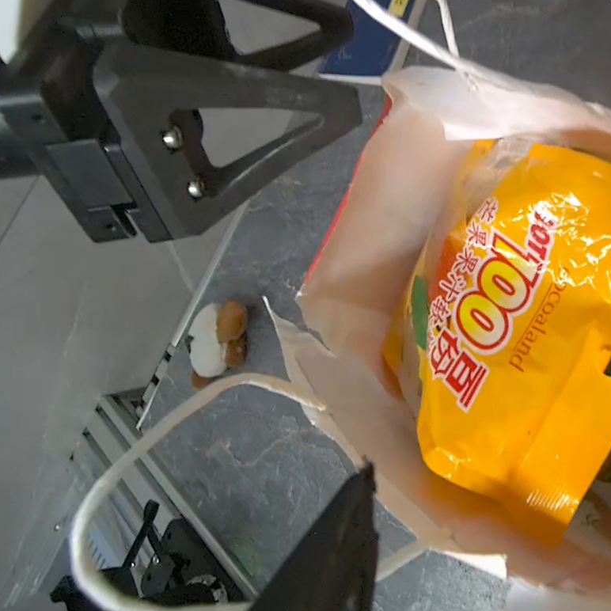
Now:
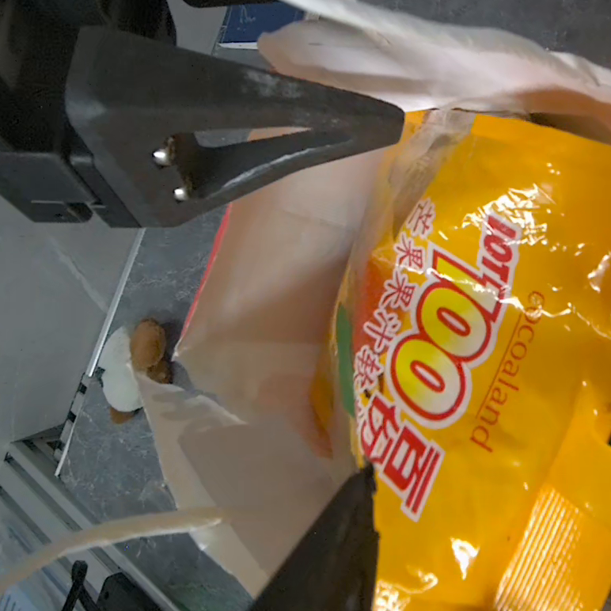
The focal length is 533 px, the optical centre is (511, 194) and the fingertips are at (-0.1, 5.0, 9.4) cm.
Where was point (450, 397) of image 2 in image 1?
[497, 335]
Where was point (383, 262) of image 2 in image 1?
[457, 239]
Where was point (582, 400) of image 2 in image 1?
[589, 342]
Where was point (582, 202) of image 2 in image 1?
[601, 206]
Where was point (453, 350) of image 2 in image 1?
[501, 304]
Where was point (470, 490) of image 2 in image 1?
[505, 396]
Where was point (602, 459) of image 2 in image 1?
[599, 383]
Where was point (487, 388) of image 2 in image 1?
[524, 331]
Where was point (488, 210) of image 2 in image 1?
[536, 208]
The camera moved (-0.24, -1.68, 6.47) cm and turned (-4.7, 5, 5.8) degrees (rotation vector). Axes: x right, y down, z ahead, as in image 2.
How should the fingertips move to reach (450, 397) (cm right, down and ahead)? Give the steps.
Same point in image 1: (497, 335)
Lens distortion: small
Corrected for the turn = (497, 335) rotated by (4.7, -5, -5.8) degrees = (463, 293)
Parallax in y = 293 − 397 = -104 px
Pixels from centre = 293 − 194 = 99 px
Depth = (focal length × move down − pixels from centre × move ahead) ÷ parallax = (533 × (-1.68) − 99 × 6.47) ÷ (-104) = (-895.44 − 640.53) ÷ (-104) = -1535.97 ÷ (-104) = 14.8 cm
Right of the camera ≈ -1.7 cm
Down from the camera ≈ 5.3 cm
From the fingertips = (right, down, depth) − fingertips = (-1.7, 5.3, 14.8) − (-0.1, 5.0, 9.4) = (-1.6, 0.3, 5.4) cm
Between the fingers? no
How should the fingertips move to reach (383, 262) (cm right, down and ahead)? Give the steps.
Same point in image 1: (457, 239)
Lens distortion: small
Corrected for the turn = (457, 239) rotated by (4.7, -5, -5.8) degrees = (413, 203)
Parallax in y = 203 − 262 = -59 px
Pixels from centre = 203 − 194 = 9 px
Depth = (focal length × move down − pixels from centre × move ahead) ÷ parallax = (533 × (-1.68) − 9 × 6.47) ÷ (-59) = (-895.44 − 58.23) ÷ (-59) = -953.67 ÷ (-59) = 16.2 cm
Right of the camera ≈ -3.9 cm
Down from the camera ≈ 1.9 cm
From the fingertips = (right, down, depth) − fingertips = (-3.9, 1.9, 16.2) − (-0.1, 5.0, 9.4) = (-3.8, -3.1, 6.8) cm
Between the fingers? no
